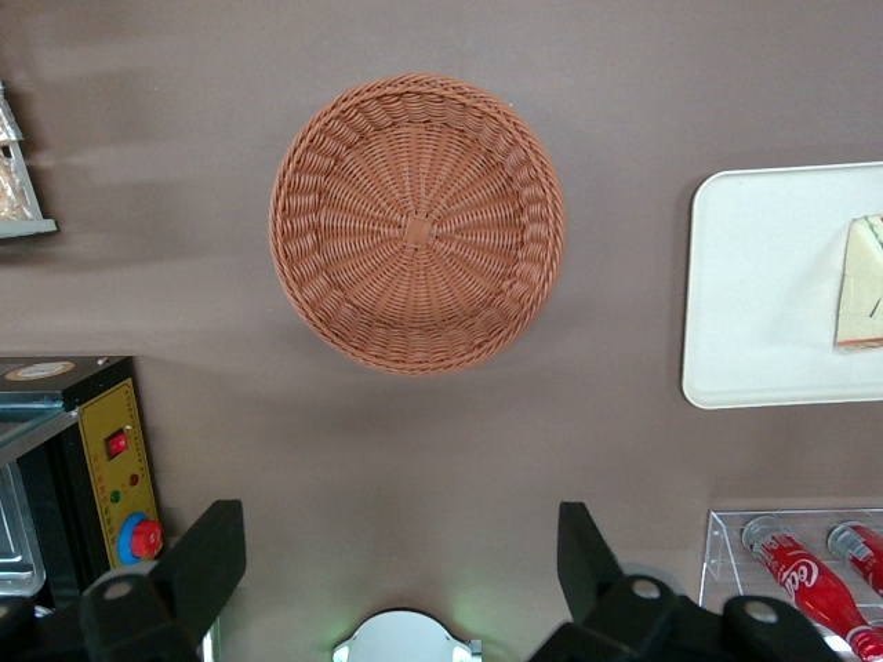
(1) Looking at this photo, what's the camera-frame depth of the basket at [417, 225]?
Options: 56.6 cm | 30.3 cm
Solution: 56.6 cm
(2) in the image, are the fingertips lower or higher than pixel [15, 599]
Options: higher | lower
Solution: higher
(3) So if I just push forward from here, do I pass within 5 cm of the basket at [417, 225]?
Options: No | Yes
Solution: No
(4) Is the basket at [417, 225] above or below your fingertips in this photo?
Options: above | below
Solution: above
